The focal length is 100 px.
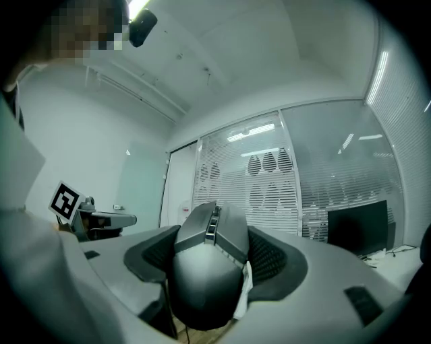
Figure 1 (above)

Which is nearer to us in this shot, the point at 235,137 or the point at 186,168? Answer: the point at 235,137
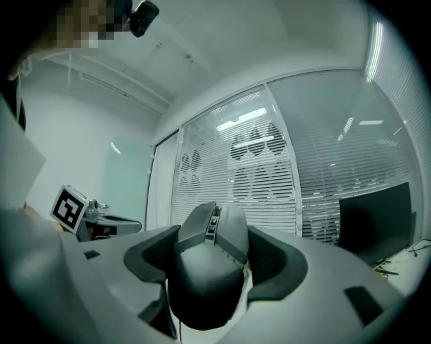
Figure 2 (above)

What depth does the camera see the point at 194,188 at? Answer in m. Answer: 1.04 metres
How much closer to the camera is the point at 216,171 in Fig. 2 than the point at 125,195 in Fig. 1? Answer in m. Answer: 0.39 metres
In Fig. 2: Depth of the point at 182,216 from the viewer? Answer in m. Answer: 1.03 metres
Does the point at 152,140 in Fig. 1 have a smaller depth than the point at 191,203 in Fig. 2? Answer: no
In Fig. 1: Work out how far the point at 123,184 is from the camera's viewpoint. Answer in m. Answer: 1.33 metres
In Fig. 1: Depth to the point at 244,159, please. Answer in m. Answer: 1.13 metres
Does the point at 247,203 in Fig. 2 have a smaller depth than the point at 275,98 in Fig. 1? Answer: yes
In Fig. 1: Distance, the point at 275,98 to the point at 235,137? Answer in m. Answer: 0.75 metres
